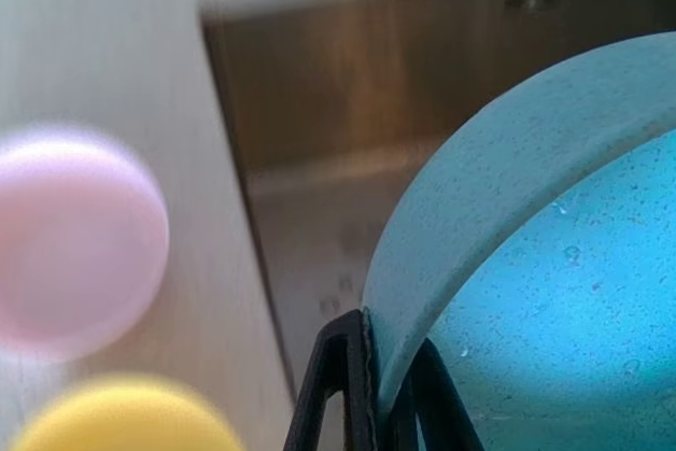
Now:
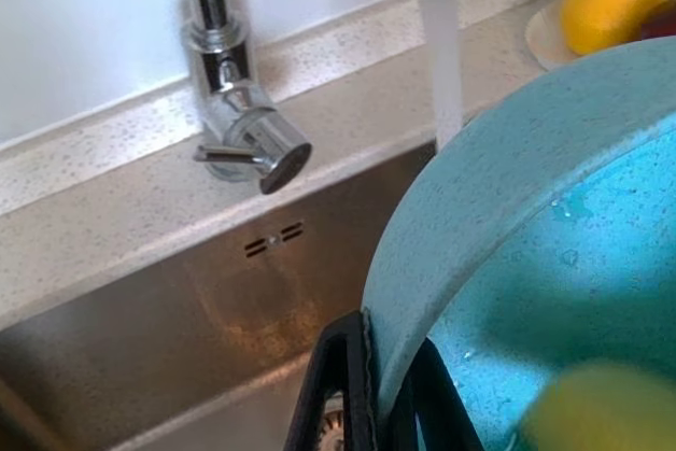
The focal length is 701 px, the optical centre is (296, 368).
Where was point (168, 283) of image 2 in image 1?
[424, 9]
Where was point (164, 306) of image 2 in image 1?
[406, 34]
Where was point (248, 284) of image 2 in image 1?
[486, 38]
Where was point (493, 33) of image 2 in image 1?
out of view
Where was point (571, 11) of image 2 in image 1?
out of view
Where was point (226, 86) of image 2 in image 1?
out of view
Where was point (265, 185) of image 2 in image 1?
out of view
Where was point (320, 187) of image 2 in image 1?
out of view
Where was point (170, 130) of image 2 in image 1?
out of view
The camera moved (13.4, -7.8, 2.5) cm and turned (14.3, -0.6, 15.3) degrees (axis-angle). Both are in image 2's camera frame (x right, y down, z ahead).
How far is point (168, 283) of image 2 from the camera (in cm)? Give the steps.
Match in image 1: (424, 9)
Lens distortion: small
Without the rotation = (424, 9) rotated by (-14.3, 0.6, -15.3) degrees = (351, 187)
Disparity in x = 351 - 168 = 183 px
Pixels from centre = 351 - 296 = 55 px
Depth = (focal length × move right - pixels from centre × move ahead) / disparity = (701 × 13.4 - 55 × 2.5) / 183 = (9393.4 - 137.5) / 183 = 9255.9 / 183 = 50.6 cm
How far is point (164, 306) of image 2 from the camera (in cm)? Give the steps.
Match in image 1: (406, 34)
Lens distortion: small
Without the rotation = (406, 34) rotated by (-14.3, 0.6, -15.3) degrees = (342, 211)
Disparity in x = 342 - 164 = 178 px
Pixels from centre = 342 - 296 = 46 px
Depth = (focal length × move right - pixels from centre × move ahead) / disparity = (701 × 13.4 - 46 × 2.5) / 178 = (9393.4 - 115) / 178 = 9278.4 / 178 = 52.1 cm
